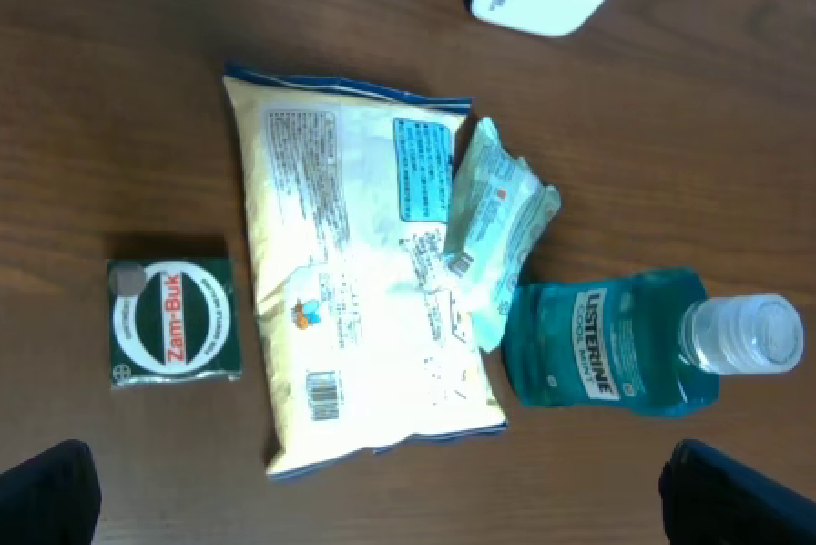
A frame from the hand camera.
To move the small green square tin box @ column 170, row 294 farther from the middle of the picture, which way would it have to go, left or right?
Left
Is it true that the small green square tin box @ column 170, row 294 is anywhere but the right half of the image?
Yes
